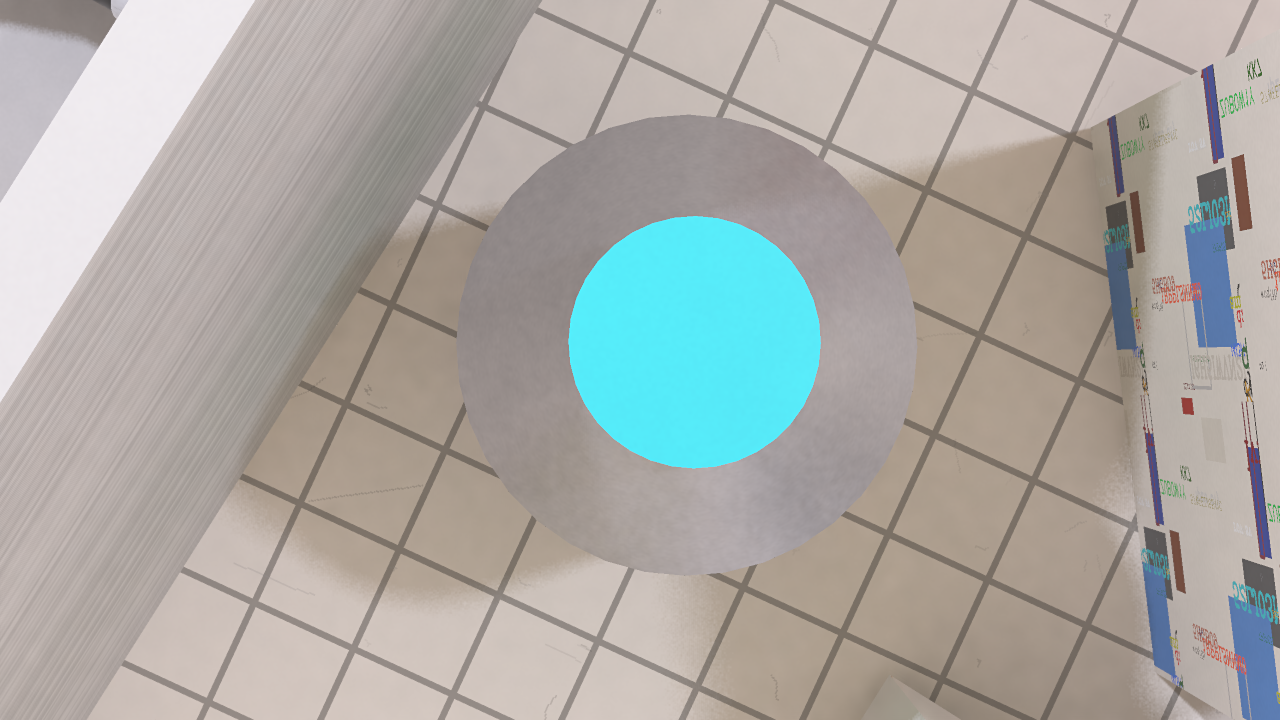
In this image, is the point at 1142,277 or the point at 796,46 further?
the point at 796,46

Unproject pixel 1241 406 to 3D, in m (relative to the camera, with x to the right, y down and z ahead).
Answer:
(0.089, 0.007, 0.291)

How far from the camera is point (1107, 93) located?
0.363 meters

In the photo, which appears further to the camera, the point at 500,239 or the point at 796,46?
the point at 796,46

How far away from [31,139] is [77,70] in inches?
0.60

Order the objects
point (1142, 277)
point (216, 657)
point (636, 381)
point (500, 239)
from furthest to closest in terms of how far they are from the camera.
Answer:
point (216, 657) → point (1142, 277) → point (500, 239) → point (636, 381)

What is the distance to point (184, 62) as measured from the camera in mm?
193

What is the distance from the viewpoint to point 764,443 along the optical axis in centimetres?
23.4

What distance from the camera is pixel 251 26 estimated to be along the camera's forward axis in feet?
0.648

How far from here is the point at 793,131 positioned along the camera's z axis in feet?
1.192

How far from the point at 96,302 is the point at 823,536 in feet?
0.613

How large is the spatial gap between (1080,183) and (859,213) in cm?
10.7

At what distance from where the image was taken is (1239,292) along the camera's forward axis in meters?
0.285

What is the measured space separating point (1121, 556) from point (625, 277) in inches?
6.48

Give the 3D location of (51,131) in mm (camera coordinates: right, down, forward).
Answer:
(-58, -22, 193)

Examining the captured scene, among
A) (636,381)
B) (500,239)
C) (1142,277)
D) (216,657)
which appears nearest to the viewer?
(636,381)

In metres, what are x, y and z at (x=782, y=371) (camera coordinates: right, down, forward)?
(0.017, 0.001, 0.234)

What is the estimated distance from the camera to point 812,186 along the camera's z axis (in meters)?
0.267

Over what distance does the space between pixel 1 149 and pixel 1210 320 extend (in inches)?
8.47

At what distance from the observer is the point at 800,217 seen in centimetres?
26.0

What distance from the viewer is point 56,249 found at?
19.3 centimetres

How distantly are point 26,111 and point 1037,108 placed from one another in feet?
0.610
